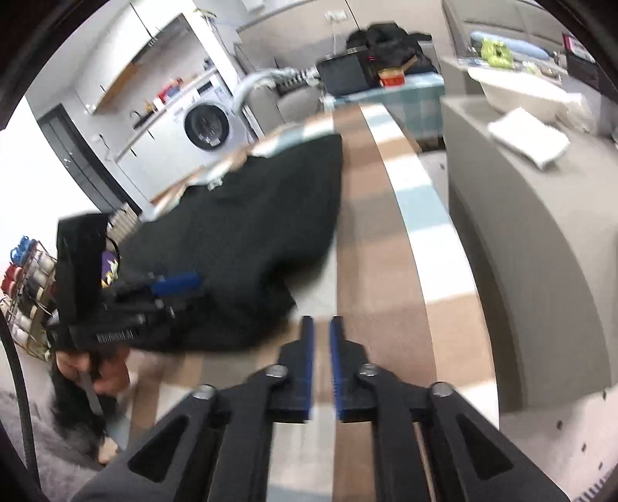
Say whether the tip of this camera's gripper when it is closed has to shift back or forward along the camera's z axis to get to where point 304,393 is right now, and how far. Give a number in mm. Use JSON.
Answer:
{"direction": "back", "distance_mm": 57}

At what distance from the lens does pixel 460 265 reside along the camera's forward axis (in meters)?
0.166

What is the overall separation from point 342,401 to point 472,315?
125mm

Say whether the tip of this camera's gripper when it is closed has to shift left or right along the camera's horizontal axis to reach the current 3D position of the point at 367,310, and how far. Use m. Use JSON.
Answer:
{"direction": "right", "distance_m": 0.036}

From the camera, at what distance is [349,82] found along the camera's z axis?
887 millimetres

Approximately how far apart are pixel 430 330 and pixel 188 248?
326mm

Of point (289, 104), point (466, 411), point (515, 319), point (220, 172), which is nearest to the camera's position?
point (466, 411)

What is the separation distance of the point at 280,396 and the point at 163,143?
3.295 meters

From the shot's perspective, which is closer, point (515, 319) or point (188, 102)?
point (515, 319)

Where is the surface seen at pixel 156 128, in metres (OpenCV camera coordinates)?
(-1.993, -1.714, 2.020)

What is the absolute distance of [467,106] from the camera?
8.36 inches

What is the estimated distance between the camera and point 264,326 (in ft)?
0.647

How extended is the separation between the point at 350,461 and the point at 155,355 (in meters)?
0.252

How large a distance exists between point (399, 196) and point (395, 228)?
0.160ft

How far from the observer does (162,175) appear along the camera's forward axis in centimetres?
257.7

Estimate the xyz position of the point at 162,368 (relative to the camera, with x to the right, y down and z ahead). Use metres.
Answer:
(-0.183, 0.118, 0.214)

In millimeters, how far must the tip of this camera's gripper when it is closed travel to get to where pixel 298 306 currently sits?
74

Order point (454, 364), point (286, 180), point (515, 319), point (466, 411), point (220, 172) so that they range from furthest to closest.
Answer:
point (220, 172) → point (286, 180) → point (515, 319) → point (454, 364) → point (466, 411)

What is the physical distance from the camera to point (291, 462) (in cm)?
12.3

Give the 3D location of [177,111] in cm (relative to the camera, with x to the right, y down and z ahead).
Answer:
(-158.7, -175.4, 187.5)

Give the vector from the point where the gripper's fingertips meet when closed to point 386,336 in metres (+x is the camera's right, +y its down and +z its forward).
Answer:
(0.047, 0.013, 0.029)

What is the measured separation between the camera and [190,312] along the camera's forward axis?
20.8 centimetres

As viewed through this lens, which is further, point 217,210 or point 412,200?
point 217,210

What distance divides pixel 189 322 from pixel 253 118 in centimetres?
227.3

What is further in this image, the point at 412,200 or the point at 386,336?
the point at 412,200

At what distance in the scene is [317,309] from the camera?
0.634 ft

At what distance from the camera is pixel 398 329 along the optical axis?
0.517ft
